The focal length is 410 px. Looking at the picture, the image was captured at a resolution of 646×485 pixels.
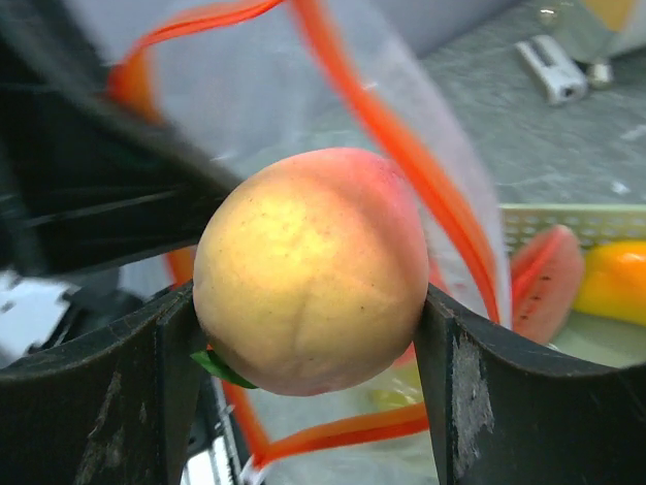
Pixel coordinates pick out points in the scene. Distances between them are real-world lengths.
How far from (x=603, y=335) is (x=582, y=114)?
0.856 feet

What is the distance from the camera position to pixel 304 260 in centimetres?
10.1

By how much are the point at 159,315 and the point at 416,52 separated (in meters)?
0.616

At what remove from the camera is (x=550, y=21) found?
0.467 meters

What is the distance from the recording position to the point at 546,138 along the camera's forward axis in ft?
1.467

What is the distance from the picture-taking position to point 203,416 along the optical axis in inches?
16.09

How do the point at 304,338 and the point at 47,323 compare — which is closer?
the point at 304,338

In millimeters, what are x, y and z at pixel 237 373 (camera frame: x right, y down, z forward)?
(-25, 38, 118)

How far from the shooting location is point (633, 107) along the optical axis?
432mm

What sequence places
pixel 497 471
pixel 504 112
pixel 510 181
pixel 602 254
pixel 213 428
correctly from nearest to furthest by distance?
pixel 497 471 < pixel 602 254 < pixel 213 428 < pixel 510 181 < pixel 504 112

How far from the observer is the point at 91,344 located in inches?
3.37

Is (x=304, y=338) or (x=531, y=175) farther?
(x=531, y=175)

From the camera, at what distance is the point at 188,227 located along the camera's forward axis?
152 millimetres

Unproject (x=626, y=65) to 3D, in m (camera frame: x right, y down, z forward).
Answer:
(0.356, -0.207, 0.462)

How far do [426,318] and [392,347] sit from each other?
0.016 meters

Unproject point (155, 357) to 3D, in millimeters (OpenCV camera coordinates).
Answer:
(-40, 28, 98)

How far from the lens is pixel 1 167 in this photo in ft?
0.352

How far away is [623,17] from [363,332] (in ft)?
1.415

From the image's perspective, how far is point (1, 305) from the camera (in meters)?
0.311

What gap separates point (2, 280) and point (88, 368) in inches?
12.59

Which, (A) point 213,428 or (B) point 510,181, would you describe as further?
(B) point 510,181

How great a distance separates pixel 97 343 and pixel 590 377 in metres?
0.088

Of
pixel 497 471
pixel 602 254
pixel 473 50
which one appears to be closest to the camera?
pixel 497 471
